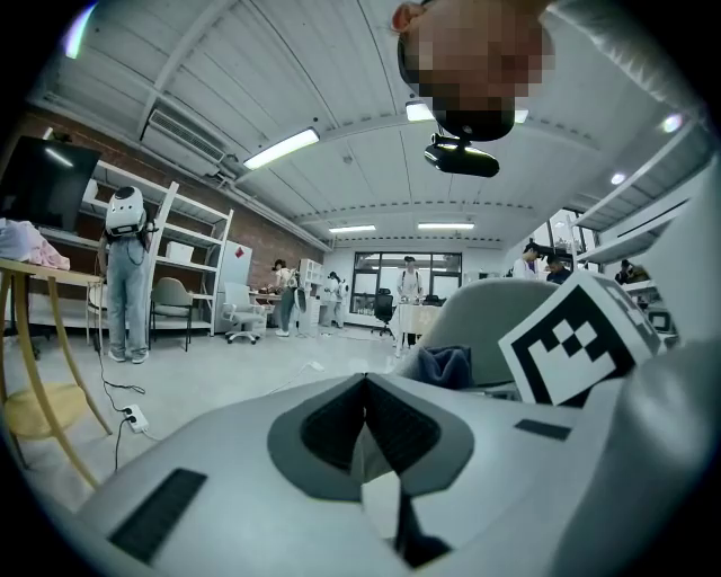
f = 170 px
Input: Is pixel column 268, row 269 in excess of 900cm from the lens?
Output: No.
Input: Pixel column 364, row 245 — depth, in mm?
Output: Roughly 5677mm.
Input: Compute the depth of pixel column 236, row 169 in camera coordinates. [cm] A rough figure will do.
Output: Approximately 234cm.
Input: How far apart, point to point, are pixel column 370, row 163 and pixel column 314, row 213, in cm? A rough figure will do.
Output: Roughly 229cm.
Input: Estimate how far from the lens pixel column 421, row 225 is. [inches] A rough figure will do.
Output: About 143in.
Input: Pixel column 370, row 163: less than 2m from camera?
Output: No.
